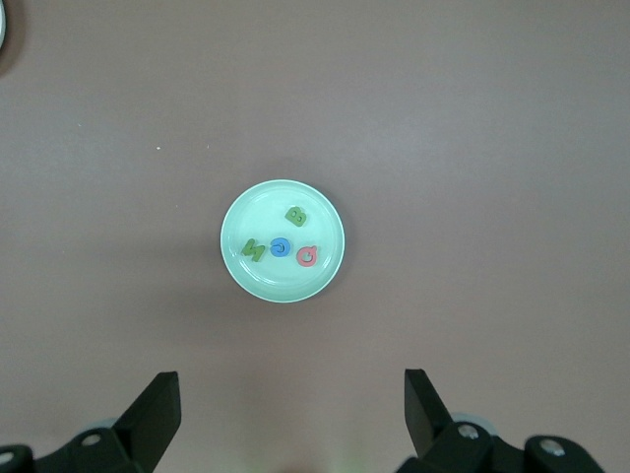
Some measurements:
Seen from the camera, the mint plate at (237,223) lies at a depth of 620 mm.
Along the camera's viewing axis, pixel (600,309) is 628 mm out.
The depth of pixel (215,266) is 639 mm.
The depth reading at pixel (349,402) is 665 mm.
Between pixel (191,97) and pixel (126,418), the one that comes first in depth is pixel (126,418).
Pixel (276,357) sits 657 mm from the camera.
